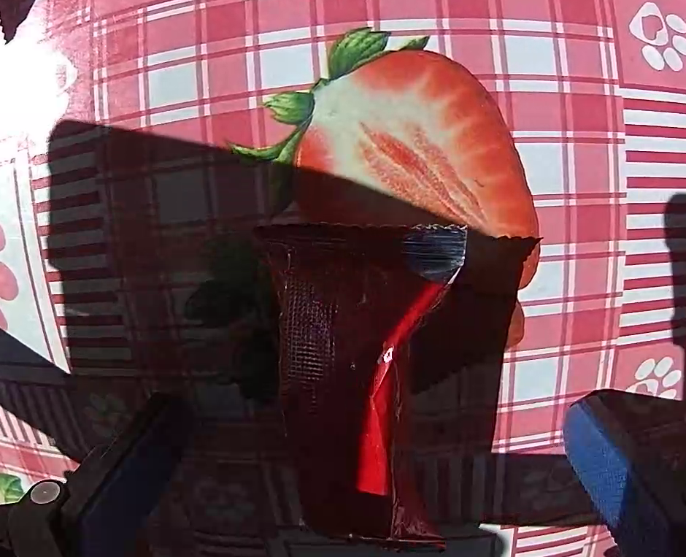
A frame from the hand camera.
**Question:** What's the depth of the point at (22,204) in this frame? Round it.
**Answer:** approx. 4 in

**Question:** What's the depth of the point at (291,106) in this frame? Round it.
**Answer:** approx. 4 in

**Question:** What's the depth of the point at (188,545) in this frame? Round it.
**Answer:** approx. 5 in

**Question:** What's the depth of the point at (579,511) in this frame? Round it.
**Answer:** approx. 5 in

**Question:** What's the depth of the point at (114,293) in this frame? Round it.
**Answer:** approx. 4 in

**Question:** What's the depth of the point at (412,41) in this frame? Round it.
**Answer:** approx. 3 in

